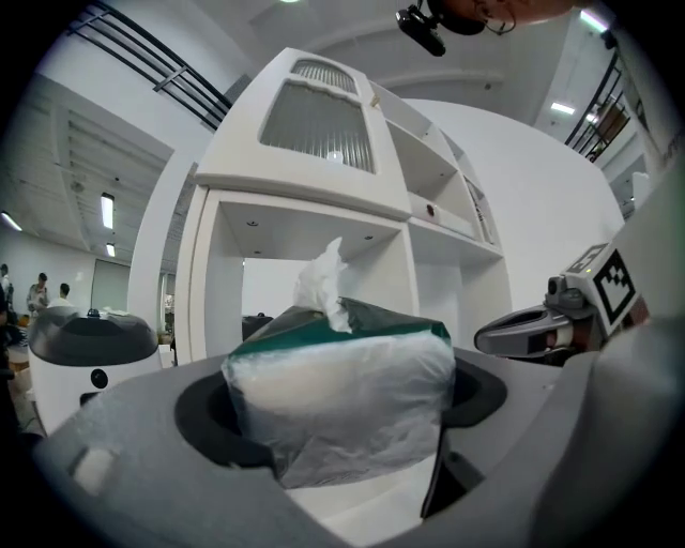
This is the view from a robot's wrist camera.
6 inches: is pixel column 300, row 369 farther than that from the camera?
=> No
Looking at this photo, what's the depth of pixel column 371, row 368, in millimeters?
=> Relative to the camera, pixel column 371, row 368 sits at a depth of 70 millimeters.
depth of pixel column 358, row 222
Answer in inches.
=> Seen from the camera, pixel column 358, row 222 lies at a depth of 8.6 inches.
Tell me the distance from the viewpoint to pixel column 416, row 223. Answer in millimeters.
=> From the viewpoint of this photo, pixel column 416, row 223 is 270 millimeters away.
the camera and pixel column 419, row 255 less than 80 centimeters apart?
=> Yes
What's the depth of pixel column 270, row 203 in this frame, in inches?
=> From the viewpoint of this photo, pixel column 270, row 203 is 6.5 inches away.
